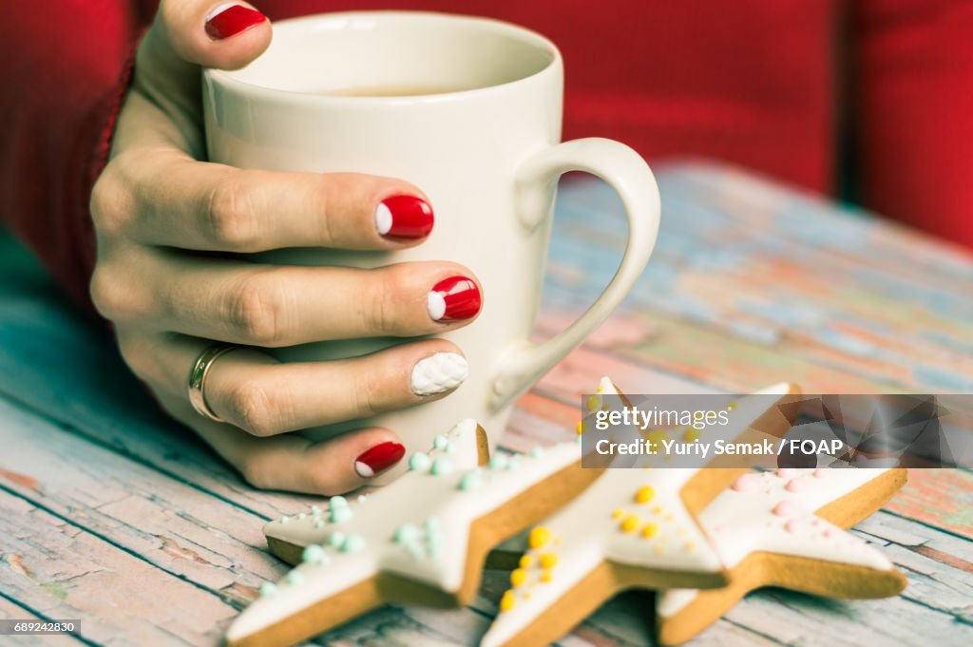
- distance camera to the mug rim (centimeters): 33
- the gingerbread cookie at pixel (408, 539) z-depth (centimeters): 30
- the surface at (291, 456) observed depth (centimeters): 36
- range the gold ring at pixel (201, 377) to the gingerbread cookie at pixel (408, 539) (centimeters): 9
